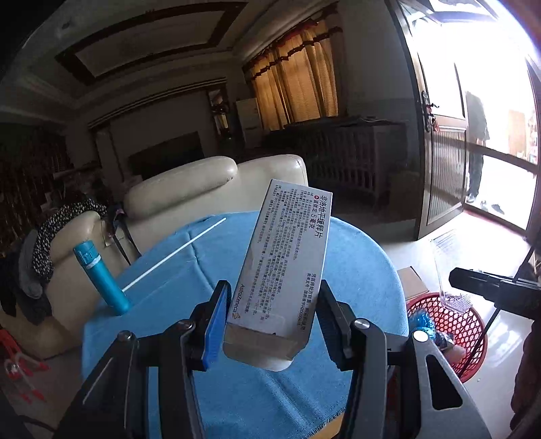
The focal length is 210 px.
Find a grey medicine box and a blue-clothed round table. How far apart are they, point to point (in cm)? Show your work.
Grey medicine box: pixel (287, 266), depth ≈ 11.3 cm
Blue-clothed round table: pixel (358, 269), depth ≈ 44.1 cm
Gap across the image ≈ 20.5 cm
Depth gap = 44.1 - 11.3 = 32.8 cm
Total distance = √(gap across the image² + depth gap²) = √(20.5² + 32.8²) = 38.7 cm
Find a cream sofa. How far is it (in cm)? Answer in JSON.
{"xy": [203, 189], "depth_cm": 82.6}
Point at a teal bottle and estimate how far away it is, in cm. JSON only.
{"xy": [101, 276], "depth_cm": 39.3}
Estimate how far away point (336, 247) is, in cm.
53.4
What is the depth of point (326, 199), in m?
0.137
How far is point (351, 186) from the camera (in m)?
2.101
